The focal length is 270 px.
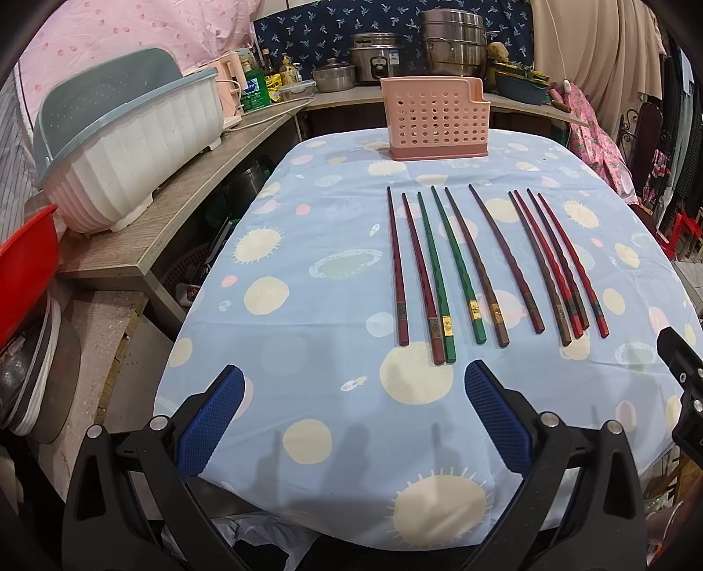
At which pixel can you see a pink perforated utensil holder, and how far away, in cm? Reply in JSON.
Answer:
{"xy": [435, 119], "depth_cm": 36.8}

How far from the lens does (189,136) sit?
381 millimetres

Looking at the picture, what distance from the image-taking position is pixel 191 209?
31.8cm

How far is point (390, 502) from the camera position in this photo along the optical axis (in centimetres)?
12.9

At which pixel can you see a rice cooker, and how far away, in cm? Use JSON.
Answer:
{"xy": [378, 64], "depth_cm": 83.4}

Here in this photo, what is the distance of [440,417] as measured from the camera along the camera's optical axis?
162 mm

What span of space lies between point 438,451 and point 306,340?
13.6 cm

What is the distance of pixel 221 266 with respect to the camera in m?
0.307

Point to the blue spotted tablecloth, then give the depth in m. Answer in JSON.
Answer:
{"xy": [308, 334], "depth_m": 0.225}

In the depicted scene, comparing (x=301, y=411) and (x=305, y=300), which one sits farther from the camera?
(x=305, y=300)

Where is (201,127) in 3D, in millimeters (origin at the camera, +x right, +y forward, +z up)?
(-297, 404, 309)

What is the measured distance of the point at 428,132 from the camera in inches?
15.18

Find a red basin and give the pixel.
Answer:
[27,264]

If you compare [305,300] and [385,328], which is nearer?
[385,328]

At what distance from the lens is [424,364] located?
19.2cm

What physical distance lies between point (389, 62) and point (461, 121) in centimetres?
79.6

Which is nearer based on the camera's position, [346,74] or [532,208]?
[532,208]

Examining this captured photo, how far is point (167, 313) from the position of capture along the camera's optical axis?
1.137 feet

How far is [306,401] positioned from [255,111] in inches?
36.44

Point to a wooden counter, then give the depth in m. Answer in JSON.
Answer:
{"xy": [185, 211], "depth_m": 0.306}

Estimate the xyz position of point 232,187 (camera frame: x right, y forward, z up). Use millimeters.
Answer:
(-338, 674, 273)

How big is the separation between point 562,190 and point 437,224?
0.253 meters
